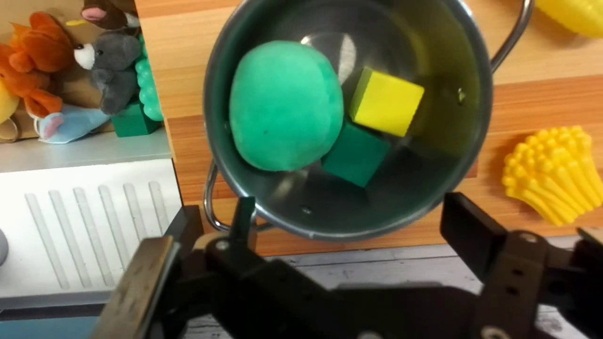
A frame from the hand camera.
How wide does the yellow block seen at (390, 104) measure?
Around 3.6 cm
